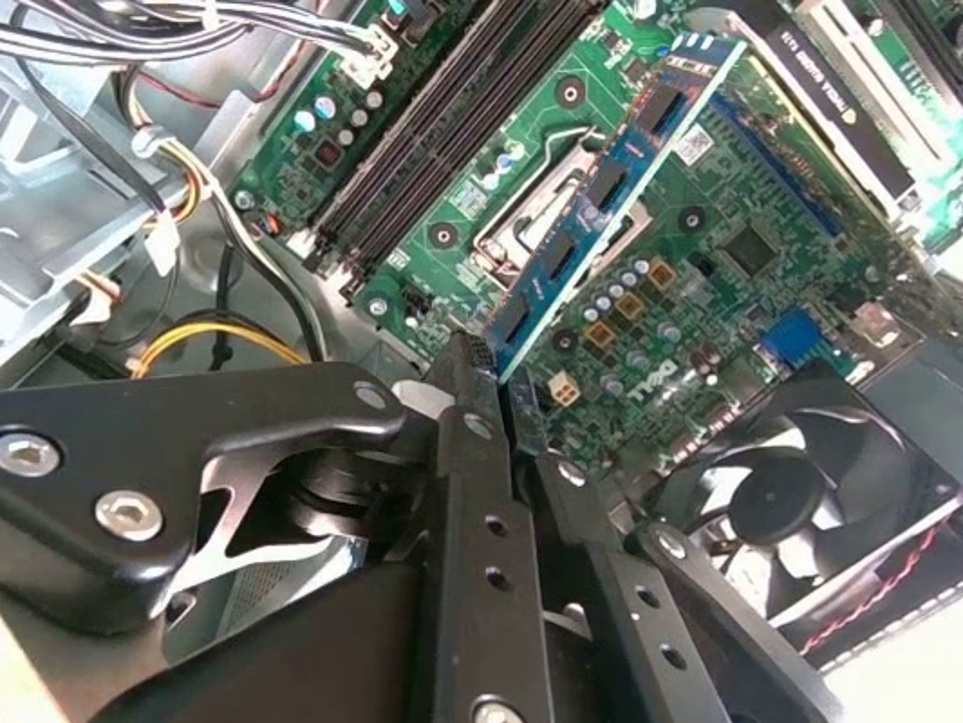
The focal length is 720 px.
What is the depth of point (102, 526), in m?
0.071
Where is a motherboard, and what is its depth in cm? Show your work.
Location: (674, 203)
Edges: (286, 242), (944, 242)
Span in pixels = 944 - 286 = 658 px
Physical span ≈ 28.0 cm
Distance from the camera = focal length · physical span / span in pixels = 720 · 28.0 / 658 = 30.6 cm
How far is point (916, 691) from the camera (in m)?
0.471
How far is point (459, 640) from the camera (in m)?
0.074
